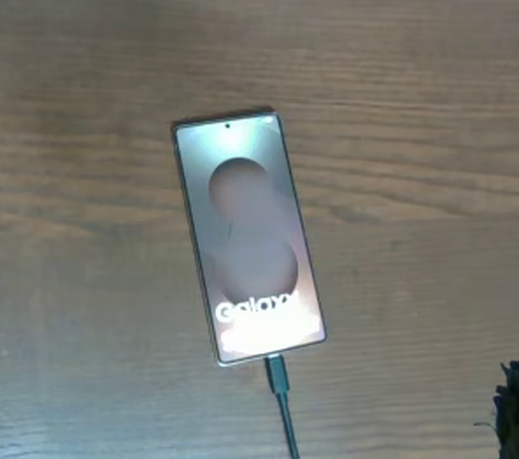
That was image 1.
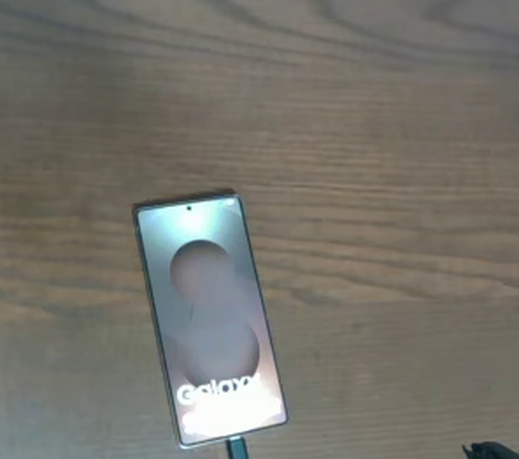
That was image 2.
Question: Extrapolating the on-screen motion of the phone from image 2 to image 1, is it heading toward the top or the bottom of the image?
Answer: The top

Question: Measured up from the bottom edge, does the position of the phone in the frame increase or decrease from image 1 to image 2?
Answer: Decrease

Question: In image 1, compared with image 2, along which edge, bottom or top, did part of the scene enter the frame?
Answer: Bottom

